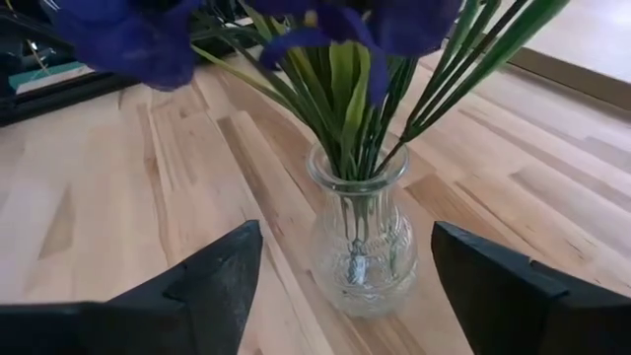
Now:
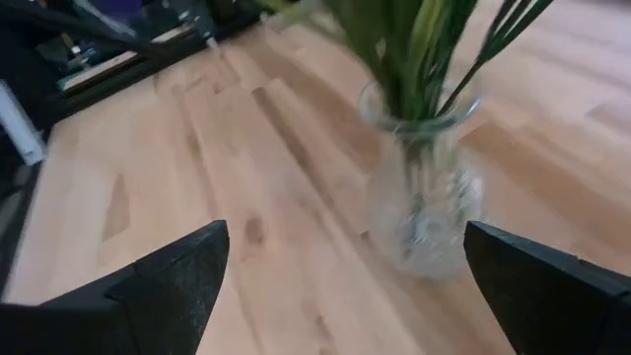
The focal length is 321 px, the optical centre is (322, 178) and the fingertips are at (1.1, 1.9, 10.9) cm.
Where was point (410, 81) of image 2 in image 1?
[346, 149]
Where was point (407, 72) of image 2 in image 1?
[343, 142]
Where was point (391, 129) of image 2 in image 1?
[331, 186]
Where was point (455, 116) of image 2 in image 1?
[387, 179]
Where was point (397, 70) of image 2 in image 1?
[336, 139]
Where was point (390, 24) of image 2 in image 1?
[331, 105]
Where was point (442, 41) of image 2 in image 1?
[376, 119]
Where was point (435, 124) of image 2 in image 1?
[369, 184]
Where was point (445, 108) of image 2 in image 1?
[379, 171]
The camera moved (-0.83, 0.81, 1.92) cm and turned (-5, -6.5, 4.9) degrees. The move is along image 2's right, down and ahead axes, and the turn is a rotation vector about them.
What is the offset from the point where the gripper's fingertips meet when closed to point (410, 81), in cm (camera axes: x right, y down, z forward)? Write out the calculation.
Match in image 1: (346, 149)
Lens distortion: small
Corrected for the turn = (346, 149) rotated by (5, 6.5, -4.9) degrees = (380, 116)
Parallax in y = 116 - 81 = 35 px
Pixels from centre = 116 - 178 = -62 px
Depth = (focal length × move down - pixels from centre × move ahead) / parallax = (321 × 0.81 - (-62) × 1.92) / 35 = (260.01 - (-119.04)) / 35 = 379.05 / 35 = 10.8 cm
Right of the camera = (x - centre x) × depth / focal length = (410 - 322) × 10.8 / 321 = 3.0 cm
Down from the camera = (y - centre y) × depth / focal length = (81 - 178) × 10.8 / 321 = -3.3 cm
Offset = (right, down, depth) - fingertips = (3.0, -3.3, 10.8) - (1.1, 1.9, 10.9) = (1.9, -5.2, -0.1) cm
Would closing now pinch that exact spot? no
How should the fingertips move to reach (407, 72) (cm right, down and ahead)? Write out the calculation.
Match in image 1: (343, 142)
Lens distortion: small
Corrected for the turn = (343, 142) rotated by (5, 6.5, -4.9) degrees = (376, 109)
Parallax in y = 109 - 72 = 37 px
Pixels from centre = 109 - 178 = -69 px
Depth = (focal length × move down - pixels from centre × move ahead) / parallax = (321 × 0.81 - (-69) × 1.92) / 37 = (260.01 - (-132.48)) / 37 = 392.49 / 37 = 10.6 cm
Right of the camera = (x - centre x) × depth / focal length = (407 - 322) × 10.6 / 321 = 2.8 cm
Down from the camera = (y - centre y) × depth / focal length = (72 - 178) × 10.6 / 321 = -3.5 cm
Offset = (right, down, depth) - fingertips = (2.8, -3.5, 10.6) - (1.1, 1.9, 10.9) = (1.7, -5.4, -0.3) cm
Would closing now pinch that exact spot? no
